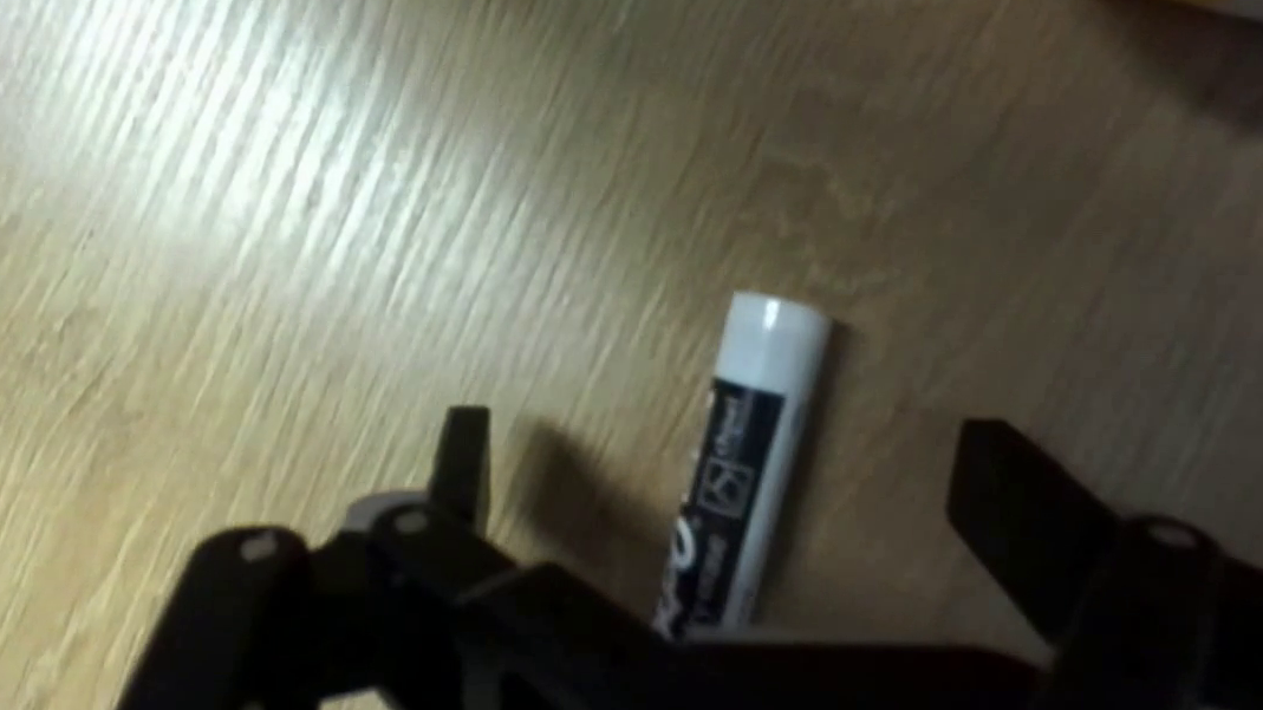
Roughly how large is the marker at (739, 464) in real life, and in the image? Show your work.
Actual size ≈ 6.7 cm
Opposite edges: (695, 627), (785, 300)
Size in pixels = √((785 - 695)² + (627 - 300)²) = 339 px
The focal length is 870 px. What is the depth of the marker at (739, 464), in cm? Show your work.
Depth = focal length · actual size / size in pixels = 870 · 6.7 / 339 = 17.2 cm
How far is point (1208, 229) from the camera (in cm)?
16.4
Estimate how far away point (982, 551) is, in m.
0.15
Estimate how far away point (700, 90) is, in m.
0.17
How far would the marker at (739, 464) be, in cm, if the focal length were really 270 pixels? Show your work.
Depth = focal length · actual size / size in pixels = 270 · 6.7 / 339 = 5.3 cm
